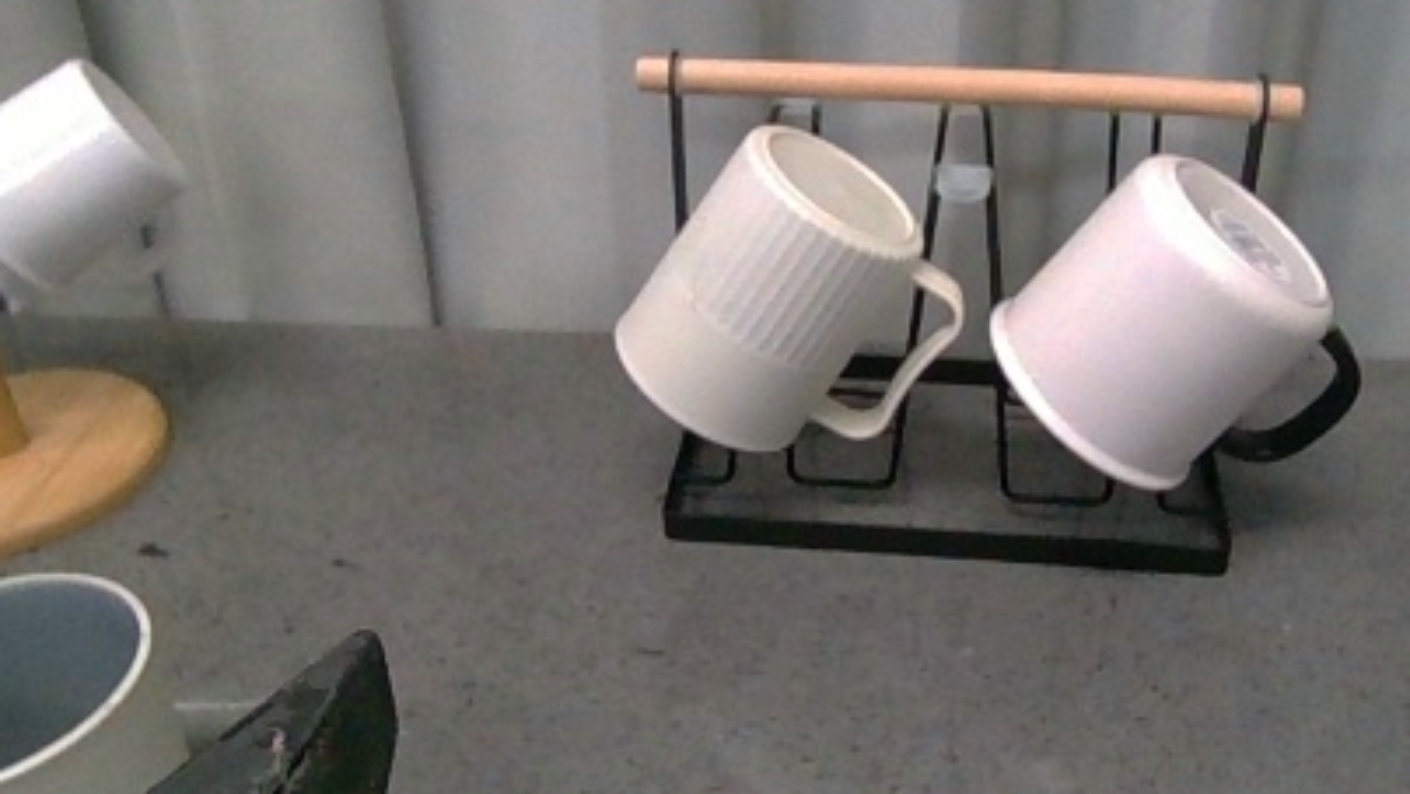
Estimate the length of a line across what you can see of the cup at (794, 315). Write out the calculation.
Physical size ≈ 11.4 cm
Opposite edges: (709, 440), (886, 184)
Apparent size = √((886 - 709)² + (440 - 184)²) = 311 px
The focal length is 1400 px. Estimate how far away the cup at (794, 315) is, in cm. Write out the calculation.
Distance from the camera = focal length · physical size / apparent size = 1400 · 11.4 / 311 = 51.3 cm
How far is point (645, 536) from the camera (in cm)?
56.2
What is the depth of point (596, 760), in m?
0.459
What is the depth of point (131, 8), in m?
0.642
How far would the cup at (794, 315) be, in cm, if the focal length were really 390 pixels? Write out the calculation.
Distance from the camera = focal length · physical size / apparent size = 390 · 11.4 / 311 = 14.3 cm
